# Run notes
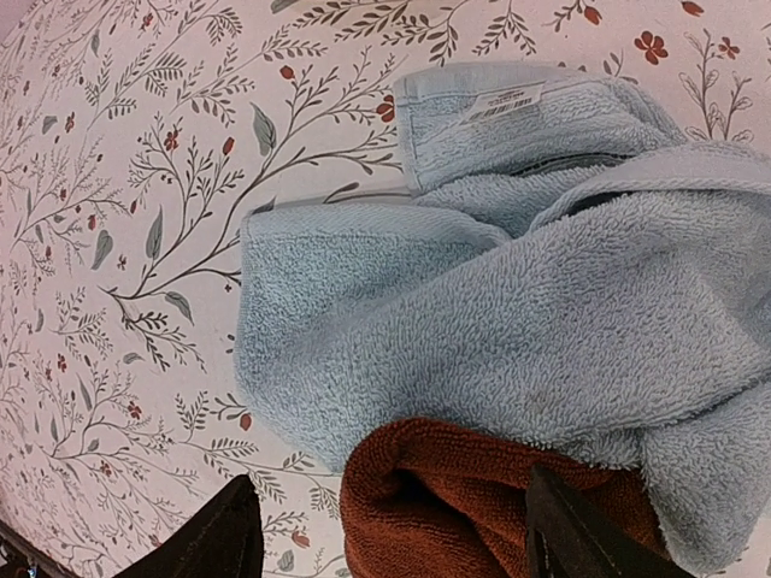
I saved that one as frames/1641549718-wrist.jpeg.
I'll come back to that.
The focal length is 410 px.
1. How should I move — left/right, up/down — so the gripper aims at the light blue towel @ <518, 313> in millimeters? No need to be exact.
34 right / 35 up
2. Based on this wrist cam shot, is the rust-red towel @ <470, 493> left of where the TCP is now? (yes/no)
no
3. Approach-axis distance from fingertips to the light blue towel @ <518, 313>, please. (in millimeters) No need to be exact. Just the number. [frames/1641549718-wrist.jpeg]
31
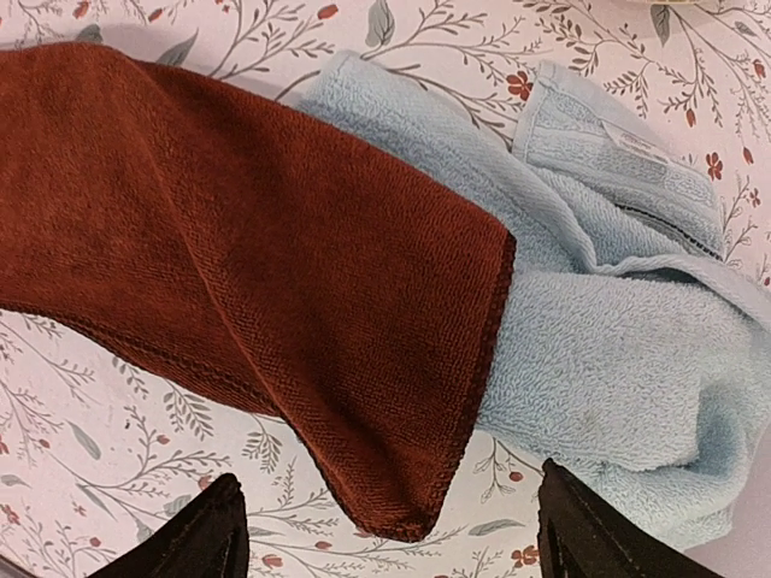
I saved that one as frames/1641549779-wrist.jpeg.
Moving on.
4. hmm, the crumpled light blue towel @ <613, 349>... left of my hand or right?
right
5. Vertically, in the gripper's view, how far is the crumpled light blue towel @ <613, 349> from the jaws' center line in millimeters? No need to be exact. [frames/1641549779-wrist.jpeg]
18 up
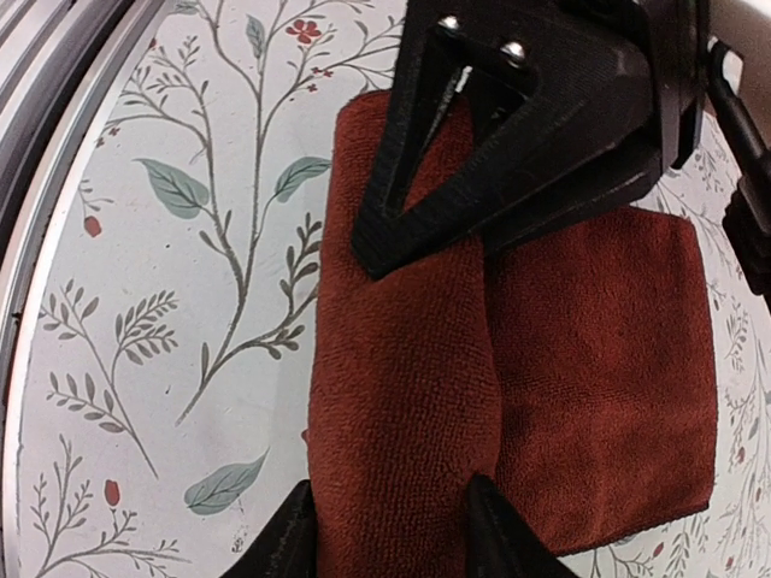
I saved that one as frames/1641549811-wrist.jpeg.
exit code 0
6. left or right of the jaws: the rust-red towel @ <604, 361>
right
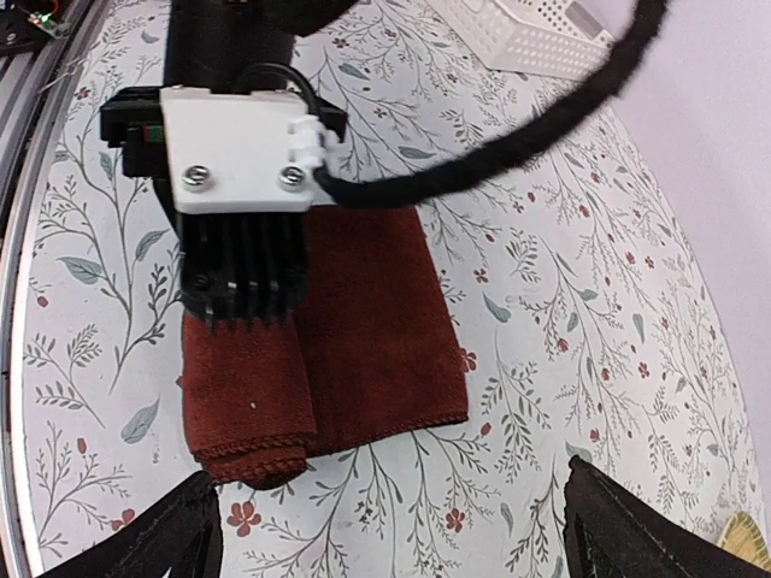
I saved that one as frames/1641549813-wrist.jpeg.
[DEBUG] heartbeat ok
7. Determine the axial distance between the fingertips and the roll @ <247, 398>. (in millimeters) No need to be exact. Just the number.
62
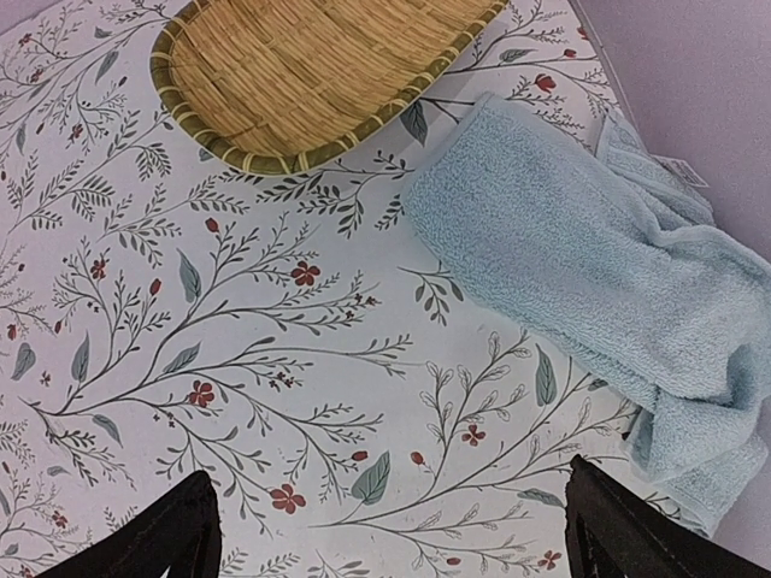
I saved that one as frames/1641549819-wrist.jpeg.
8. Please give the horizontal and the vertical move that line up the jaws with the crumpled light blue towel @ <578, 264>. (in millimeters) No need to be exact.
105 right / 9 up
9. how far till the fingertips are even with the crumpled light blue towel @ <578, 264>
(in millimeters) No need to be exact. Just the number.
133
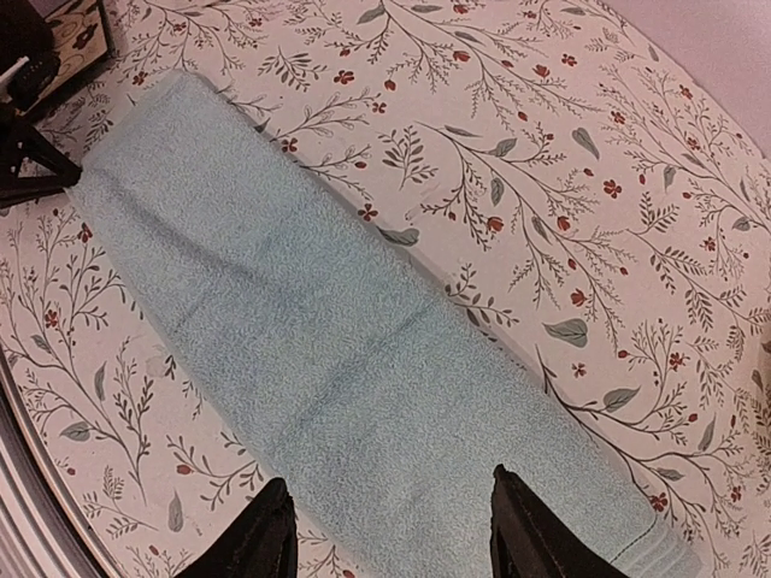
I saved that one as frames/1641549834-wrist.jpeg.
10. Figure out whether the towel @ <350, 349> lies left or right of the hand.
left
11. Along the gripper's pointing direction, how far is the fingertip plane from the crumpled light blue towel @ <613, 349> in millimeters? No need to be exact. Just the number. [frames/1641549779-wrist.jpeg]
35
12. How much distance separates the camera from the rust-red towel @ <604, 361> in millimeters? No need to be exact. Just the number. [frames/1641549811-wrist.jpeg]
144
